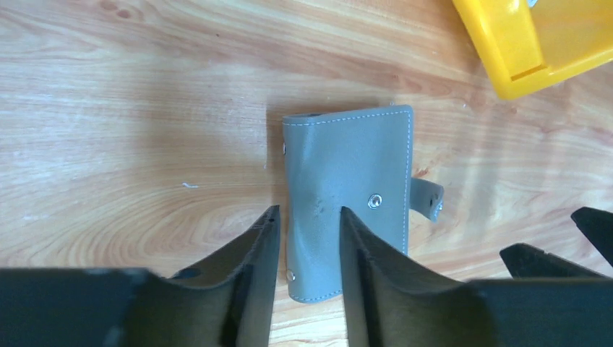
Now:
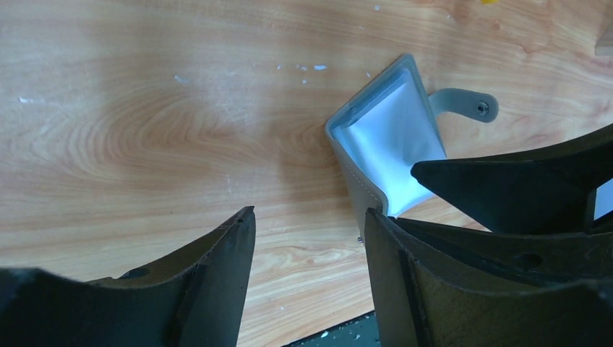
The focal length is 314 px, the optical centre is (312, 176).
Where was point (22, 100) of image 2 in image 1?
[26, 217]
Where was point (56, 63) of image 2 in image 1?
[63, 180]
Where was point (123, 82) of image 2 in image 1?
[129, 192]
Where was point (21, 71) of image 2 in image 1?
[28, 191]
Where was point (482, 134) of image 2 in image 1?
[499, 214]
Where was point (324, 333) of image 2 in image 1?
out of view
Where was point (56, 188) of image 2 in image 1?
hidden
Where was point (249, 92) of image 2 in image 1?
[258, 192]
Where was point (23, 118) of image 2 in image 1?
[24, 235]
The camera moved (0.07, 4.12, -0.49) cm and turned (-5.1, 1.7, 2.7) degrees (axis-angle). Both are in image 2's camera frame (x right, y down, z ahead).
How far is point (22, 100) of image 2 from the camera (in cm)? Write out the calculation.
Match in image 1: (26, 217)
Lens distortion: small
Without the rotation = (26, 217) rotated by (5.1, -1.7, -2.7) degrees = (13, 203)
Shift in y = 203 - 100 = 103 px
Pixels from centre = 203 - 176 = 27 px
Depth = (focal length × move down - pixels from centre × move ahead) / shift = (314 × 4.12 - 27 × (-0.49)) / 103 = (1293.68 - (-13.23)) / 103 = 1306.91 / 103 = 12.7 cm
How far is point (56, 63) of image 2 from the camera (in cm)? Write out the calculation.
Match in image 1: (63, 180)
Lens distortion: small
Without the rotation = (63, 180) rotated by (5.1, -1.7, -2.7) degrees = (47, 164)
Shift in y = 164 - 63 = 101 px
Pixels from centre = 164 - 176 = -12 px
Depth = (focal length × move down - pixels from centre × move ahead) / shift = (314 × 4.12 - (-12) × (-0.49)) / 101 = (1293.68 - 5.88) / 101 = 1287.8 / 101 = 12.8 cm
